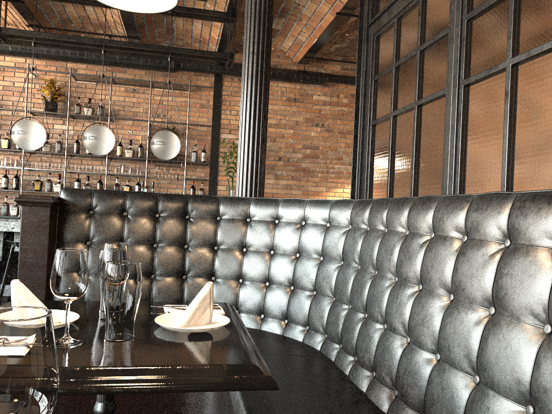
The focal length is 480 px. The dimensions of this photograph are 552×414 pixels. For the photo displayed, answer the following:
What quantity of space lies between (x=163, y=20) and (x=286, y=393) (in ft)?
19.8

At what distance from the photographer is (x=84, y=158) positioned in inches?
286

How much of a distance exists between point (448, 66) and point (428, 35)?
337mm

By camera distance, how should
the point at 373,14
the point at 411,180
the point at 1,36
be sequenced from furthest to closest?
1. the point at 1,36
2. the point at 373,14
3. the point at 411,180

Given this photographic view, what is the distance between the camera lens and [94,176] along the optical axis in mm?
7277

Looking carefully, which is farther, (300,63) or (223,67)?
(300,63)

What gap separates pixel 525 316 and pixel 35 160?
7.39m

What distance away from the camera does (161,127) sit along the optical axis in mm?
7477

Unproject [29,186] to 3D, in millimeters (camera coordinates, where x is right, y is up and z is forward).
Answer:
(-3653, 308, 7097)

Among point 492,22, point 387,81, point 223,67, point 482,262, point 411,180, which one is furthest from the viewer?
point 223,67

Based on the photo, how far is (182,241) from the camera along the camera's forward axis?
2740mm

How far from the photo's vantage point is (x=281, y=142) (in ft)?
24.5

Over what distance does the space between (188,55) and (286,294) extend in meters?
4.04

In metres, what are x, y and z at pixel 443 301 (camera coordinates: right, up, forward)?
(0.49, -0.28, 1.39)

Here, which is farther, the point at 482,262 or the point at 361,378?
the point at 361,378

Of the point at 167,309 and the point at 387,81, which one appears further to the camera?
the point at 387,81

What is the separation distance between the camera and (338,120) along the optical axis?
7.63 meters

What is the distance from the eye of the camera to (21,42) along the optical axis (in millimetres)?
6436

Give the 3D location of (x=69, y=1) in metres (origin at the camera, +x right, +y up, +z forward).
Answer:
(-2.34, 2.33, 5.42)

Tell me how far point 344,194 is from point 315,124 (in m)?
1.22

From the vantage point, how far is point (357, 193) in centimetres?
347

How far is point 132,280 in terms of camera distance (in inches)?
50.6

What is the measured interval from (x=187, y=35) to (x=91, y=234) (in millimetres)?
5203
